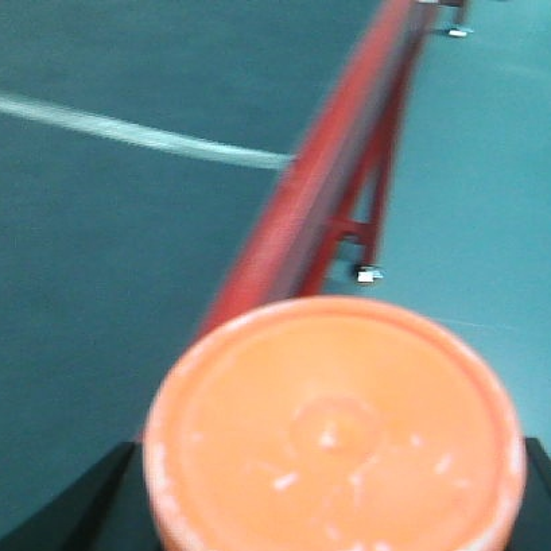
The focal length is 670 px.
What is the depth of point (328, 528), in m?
0.08
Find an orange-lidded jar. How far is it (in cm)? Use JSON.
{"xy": [333, 445], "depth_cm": 9.0}
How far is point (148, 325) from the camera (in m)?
0.48
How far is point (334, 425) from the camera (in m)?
0.09
